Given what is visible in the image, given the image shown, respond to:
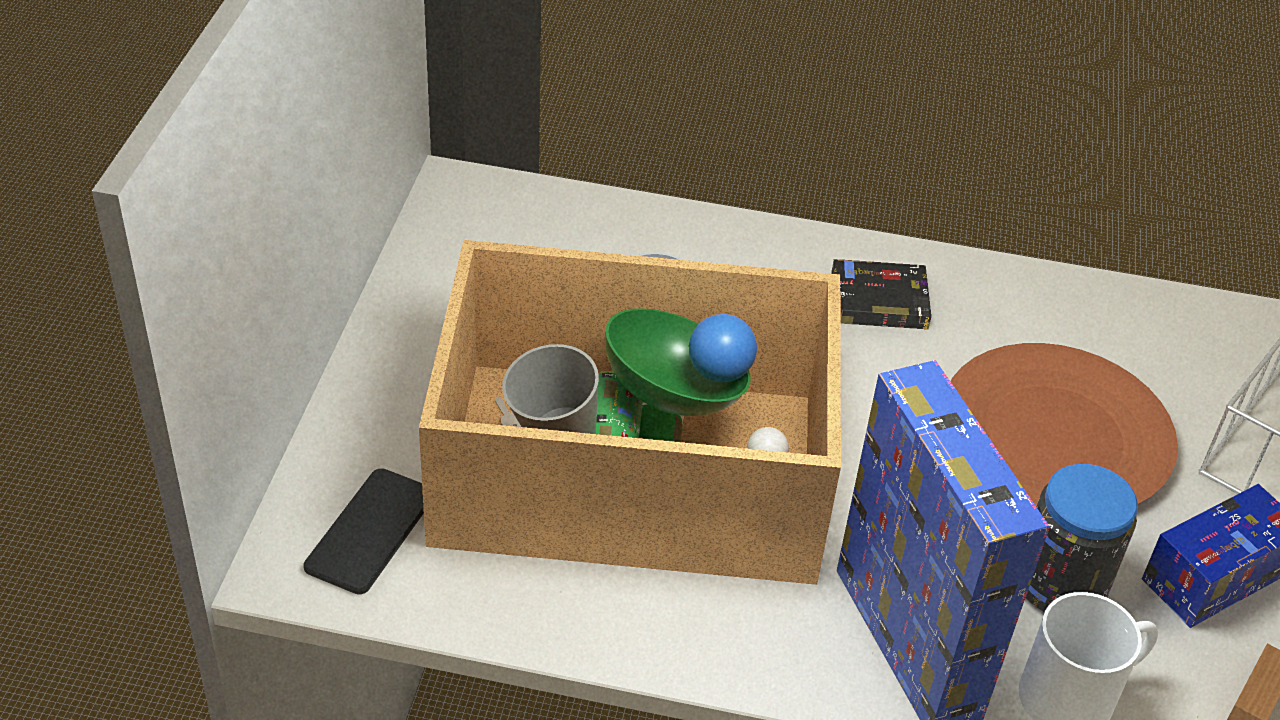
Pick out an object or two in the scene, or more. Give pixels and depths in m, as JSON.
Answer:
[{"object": "jar", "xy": [1082, 533], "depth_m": 1.540}, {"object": "box", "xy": [1217, 556], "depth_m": 1.598}]

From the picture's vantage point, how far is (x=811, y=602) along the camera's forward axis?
1.62 m

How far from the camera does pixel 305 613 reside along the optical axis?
1585mm

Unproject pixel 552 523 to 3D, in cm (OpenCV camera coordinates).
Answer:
(-8.3, 15.4, 160.7)

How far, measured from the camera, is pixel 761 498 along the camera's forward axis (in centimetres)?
155.8

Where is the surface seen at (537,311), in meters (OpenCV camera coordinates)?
(-0.106, -0.050, 1.757)

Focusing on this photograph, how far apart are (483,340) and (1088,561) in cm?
65.5

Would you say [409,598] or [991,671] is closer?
[991,671]

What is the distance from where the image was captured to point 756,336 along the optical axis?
175.7cm

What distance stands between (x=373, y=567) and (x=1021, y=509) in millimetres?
620

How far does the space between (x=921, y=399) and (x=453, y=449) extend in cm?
42.4

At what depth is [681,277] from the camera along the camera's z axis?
67.26 inches

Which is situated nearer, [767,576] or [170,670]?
[767,576]

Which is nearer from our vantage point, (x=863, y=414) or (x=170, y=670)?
(x=863, y=414)

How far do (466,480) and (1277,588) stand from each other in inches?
31.42

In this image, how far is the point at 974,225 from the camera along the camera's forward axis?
343.9 cm

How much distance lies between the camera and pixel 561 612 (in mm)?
1600

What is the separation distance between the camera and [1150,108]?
12.329 ft
